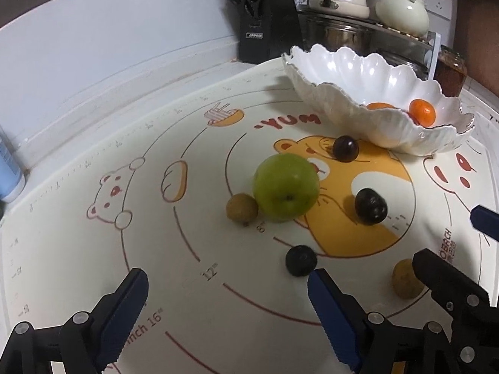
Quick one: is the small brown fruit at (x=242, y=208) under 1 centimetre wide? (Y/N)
N.
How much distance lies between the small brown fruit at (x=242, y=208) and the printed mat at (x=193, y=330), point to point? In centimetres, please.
8.9 centimetres.
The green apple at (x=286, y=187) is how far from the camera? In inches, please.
5.8 inches.
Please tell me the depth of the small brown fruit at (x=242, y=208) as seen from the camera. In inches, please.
6.4 inches.
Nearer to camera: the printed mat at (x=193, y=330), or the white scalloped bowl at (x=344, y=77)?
The printed mat.
